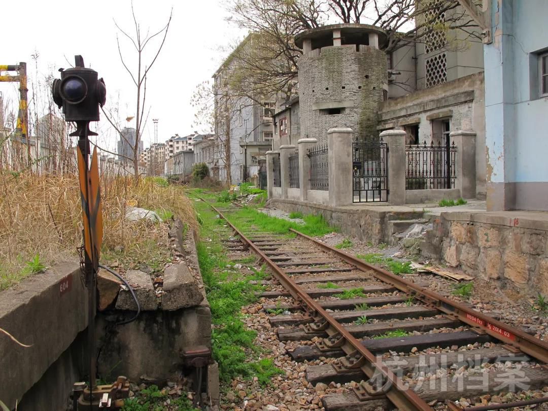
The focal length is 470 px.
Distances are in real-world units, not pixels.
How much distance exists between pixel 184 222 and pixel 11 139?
4265mm

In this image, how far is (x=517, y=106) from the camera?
24.7 feet

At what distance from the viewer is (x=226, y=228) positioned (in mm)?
14406

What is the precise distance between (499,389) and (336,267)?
4.68 m

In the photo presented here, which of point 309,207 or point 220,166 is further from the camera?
point 220,166

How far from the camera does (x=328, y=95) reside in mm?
23203

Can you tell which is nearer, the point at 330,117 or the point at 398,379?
the point at 398,379

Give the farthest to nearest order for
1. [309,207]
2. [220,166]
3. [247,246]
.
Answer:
[220,166], [309,207], [247,246]

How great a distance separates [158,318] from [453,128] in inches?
594

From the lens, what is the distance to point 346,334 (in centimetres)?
456

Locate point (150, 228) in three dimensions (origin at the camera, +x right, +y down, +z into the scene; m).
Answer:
(-1.67, 0.31, 6.35)

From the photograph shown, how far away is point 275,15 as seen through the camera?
24875mm

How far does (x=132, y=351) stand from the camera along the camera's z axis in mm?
3793

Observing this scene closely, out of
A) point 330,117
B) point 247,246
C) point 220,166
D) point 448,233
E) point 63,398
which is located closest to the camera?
point 63,398

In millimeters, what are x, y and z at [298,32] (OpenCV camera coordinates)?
(1375, -9855, 26828)

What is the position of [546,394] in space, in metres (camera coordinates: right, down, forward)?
(2.07, 1.43, 3.56)

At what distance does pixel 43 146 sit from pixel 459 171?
11.1 meters

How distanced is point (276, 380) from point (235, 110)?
1133 inches

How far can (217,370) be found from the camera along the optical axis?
368 centimetres

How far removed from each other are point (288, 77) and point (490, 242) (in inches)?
954

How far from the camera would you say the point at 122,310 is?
3811 mm

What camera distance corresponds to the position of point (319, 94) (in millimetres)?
23438

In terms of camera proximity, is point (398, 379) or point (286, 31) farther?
point (286, 31)
